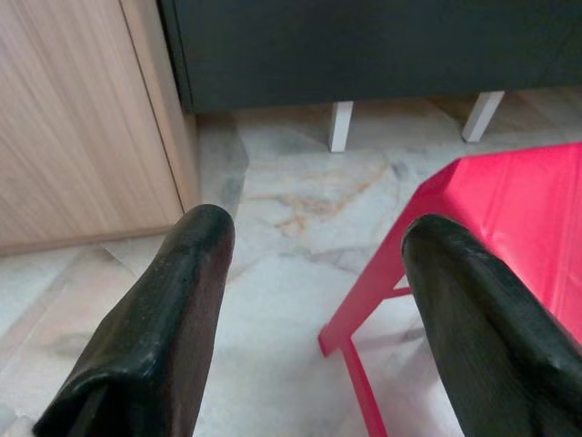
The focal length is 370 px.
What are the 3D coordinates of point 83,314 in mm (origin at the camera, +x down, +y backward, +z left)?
(173, -658, 377)

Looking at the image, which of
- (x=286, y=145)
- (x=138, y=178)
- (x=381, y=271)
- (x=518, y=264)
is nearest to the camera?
(x=518, y=264)

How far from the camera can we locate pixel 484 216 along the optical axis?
26.6 cm

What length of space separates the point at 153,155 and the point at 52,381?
40.2 centimetres

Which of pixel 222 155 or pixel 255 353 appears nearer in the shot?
pixel 255 353

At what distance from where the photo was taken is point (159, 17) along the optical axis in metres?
0.554

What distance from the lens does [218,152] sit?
0.934 metres

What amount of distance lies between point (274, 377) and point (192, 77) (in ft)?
1.727

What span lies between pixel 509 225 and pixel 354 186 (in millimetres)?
632

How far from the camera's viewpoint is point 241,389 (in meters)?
0.590

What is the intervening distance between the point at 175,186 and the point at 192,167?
0.125m

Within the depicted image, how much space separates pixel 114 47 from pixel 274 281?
18.34 inches

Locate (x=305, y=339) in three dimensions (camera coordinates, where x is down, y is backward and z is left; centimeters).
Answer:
(21.1, -64.5, -2.1)

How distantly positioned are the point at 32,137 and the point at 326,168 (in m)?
0.612

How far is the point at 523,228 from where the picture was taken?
0.850 feet

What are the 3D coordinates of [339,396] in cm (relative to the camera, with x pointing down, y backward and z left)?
(28.5, -58.7, -7.5)

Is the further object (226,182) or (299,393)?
(226,182)

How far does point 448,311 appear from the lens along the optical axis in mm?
79

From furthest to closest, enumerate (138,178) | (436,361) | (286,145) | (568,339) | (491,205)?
1. (286,145)
2. (138,178)
3. (491,205)
4. (436,361)
5. (568,339)

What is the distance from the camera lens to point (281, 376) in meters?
0.605

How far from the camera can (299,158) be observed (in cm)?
93.7

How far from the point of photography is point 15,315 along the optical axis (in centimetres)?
65.3

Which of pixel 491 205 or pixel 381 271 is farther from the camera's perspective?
pixel 381 271
